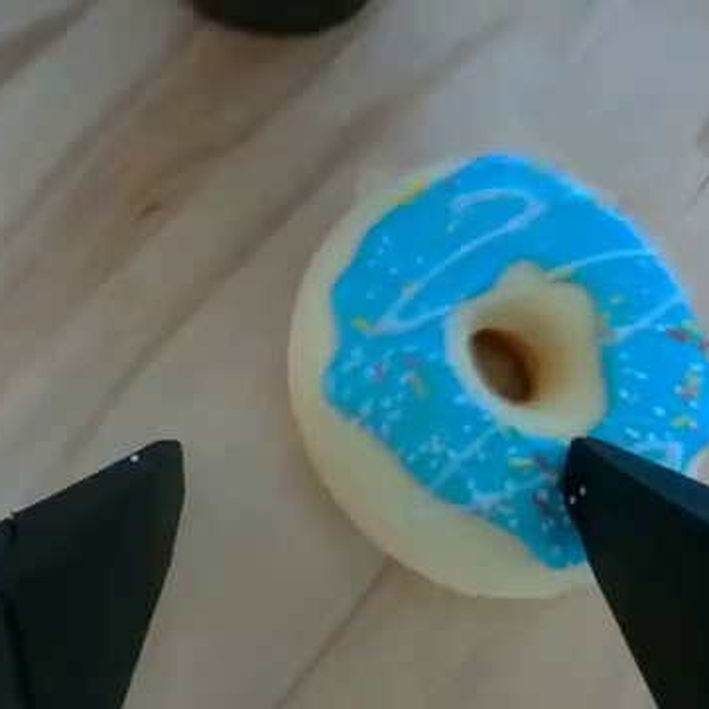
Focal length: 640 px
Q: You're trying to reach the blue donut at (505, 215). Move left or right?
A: Right
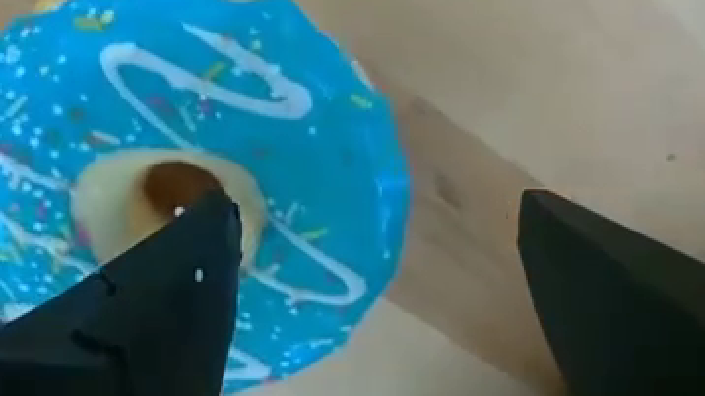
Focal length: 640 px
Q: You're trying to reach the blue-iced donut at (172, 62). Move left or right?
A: Left
